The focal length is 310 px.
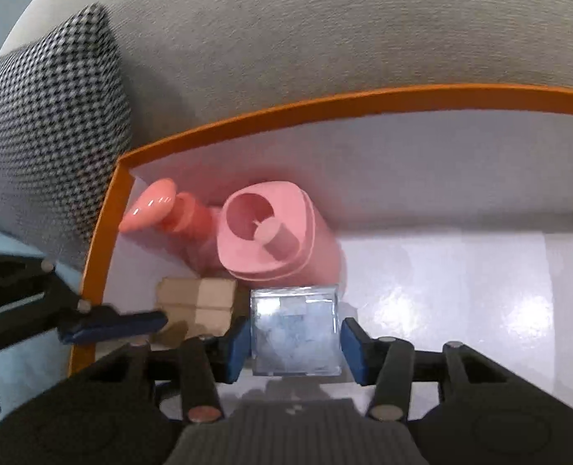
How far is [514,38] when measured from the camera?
0.119 metres

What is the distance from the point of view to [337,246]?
18.9cm

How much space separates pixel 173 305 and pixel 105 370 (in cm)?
9.9

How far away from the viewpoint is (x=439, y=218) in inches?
6.67

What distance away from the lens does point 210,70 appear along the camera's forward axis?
7.73 inches

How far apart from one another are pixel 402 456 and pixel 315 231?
0.123m

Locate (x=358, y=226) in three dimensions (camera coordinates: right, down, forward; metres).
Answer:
(0.044, -0.004, 0.190)

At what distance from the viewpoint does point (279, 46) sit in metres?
0.174

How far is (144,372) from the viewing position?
0.070 m

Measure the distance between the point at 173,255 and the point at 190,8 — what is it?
0.540ft

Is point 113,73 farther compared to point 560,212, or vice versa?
point 113,73

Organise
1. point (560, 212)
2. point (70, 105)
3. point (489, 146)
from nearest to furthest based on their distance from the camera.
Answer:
point (489, 146) → point (560, 212) → point (70, 105)

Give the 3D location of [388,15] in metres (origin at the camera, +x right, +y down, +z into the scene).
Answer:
(0.056, -0.127, 0.140)

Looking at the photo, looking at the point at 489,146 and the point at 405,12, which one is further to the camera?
the point at 405,12

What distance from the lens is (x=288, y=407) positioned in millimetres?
58

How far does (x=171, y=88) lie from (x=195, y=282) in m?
0.151

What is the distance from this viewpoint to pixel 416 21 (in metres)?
0.137

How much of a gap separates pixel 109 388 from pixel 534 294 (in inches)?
8.03

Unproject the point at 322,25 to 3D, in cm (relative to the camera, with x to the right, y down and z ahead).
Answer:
(1.9, -12.5, 15.7)

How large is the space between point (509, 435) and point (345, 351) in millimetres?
78

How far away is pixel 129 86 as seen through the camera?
0.695 ft

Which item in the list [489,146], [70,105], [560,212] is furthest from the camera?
[70,105]

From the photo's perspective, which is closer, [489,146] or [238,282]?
[489,146]
